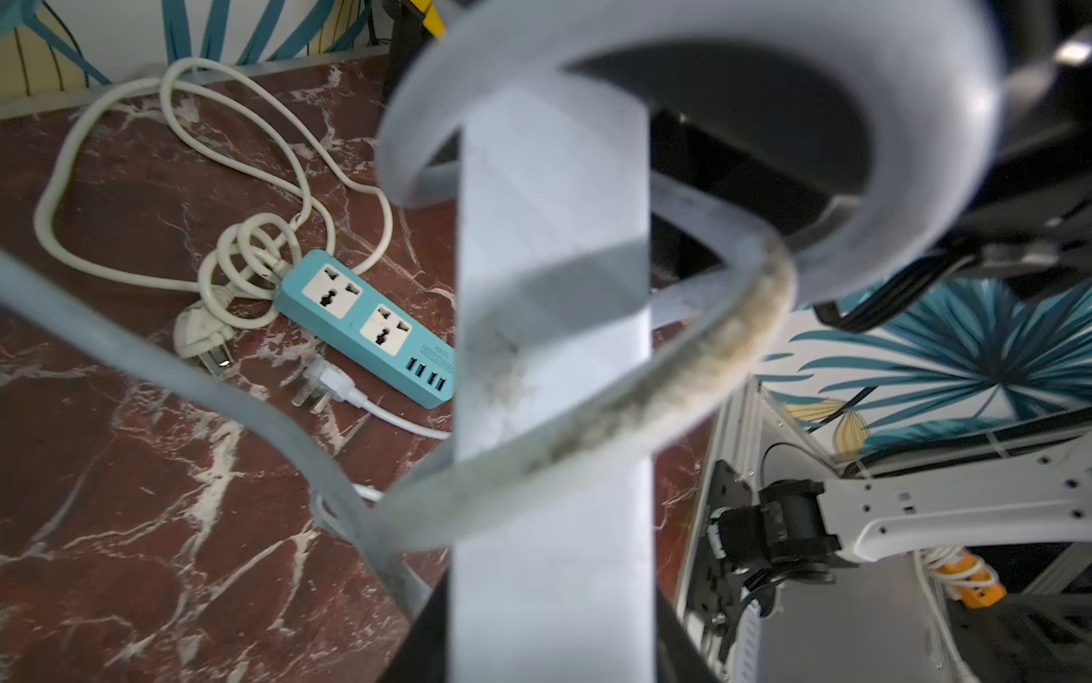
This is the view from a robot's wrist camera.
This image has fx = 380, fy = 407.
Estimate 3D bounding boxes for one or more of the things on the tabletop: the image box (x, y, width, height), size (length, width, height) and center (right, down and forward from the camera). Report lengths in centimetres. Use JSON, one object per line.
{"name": "white power plug", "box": [292, 357, 158, 83], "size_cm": [12.3, 2.7, 3.4], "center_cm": [-14.8, 5.8, 32.2]}

